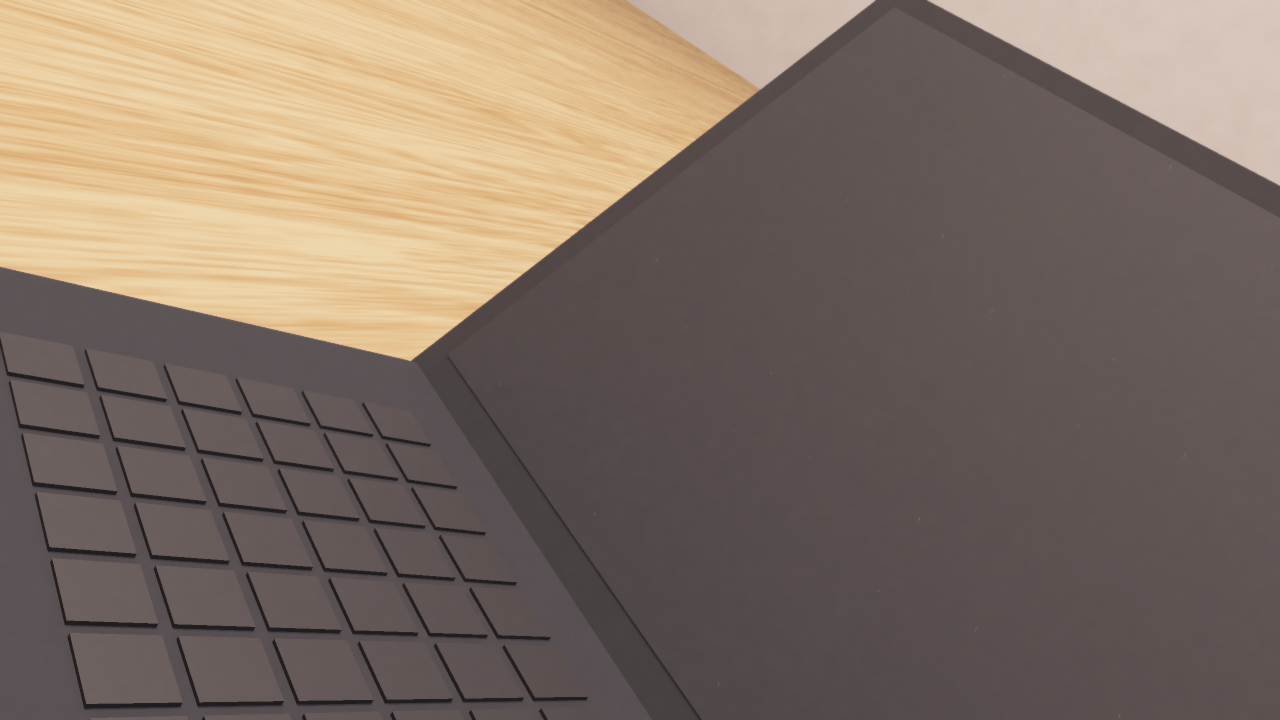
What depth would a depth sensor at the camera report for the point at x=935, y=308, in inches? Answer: Estimated at 11.9 inches.
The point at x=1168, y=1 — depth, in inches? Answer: Around 105.0 inches.
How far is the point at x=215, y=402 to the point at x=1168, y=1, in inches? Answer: My estimate is 112.7 inches.
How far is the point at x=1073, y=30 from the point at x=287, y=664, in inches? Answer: Roughly 114.6 inches in a straight line.
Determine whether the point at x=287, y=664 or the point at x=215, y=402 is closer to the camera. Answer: The point at x=287, y=664 is in front.
